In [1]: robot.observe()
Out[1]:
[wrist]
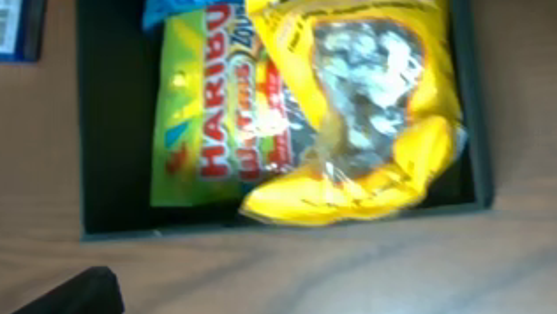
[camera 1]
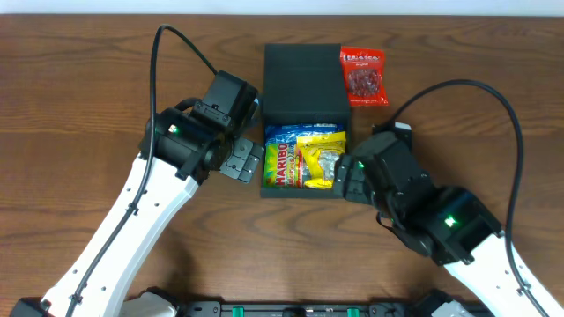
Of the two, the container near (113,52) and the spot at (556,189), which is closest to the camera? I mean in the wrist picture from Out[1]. spot at (556,189)
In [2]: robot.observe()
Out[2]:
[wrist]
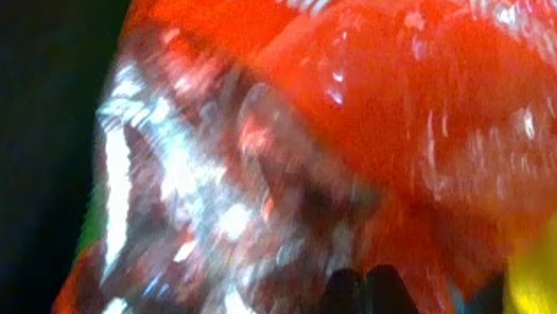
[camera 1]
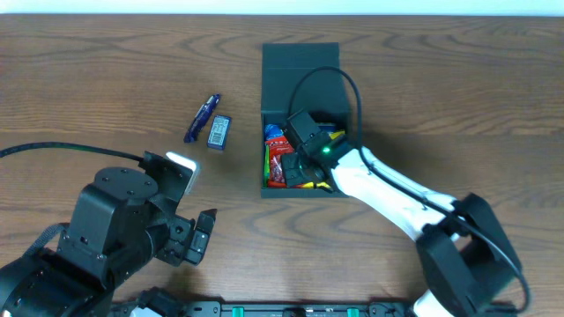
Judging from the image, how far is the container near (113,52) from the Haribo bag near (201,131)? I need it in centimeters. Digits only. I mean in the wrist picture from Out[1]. 6.7
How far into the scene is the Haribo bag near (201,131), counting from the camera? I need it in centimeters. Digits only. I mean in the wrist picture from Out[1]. 35.2
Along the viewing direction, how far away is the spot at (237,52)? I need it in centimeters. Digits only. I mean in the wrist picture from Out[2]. 9.5
